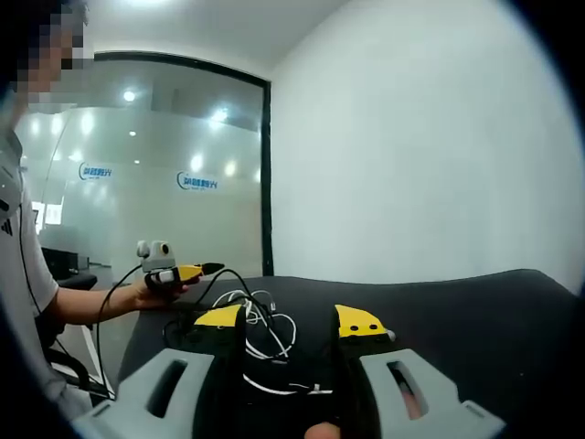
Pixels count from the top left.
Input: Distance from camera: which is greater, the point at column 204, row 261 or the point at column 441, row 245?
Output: It would be the point at column 204, row 261.
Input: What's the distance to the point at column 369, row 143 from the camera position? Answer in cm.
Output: Close to 67.2cm.
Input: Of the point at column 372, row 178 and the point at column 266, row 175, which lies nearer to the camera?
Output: The point at column 372, row 178 is the nearer one.
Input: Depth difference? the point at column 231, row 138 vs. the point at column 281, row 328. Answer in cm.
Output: Something like 88.2cm.
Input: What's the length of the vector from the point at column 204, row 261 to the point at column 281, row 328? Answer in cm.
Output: Roughly 82.3cm.
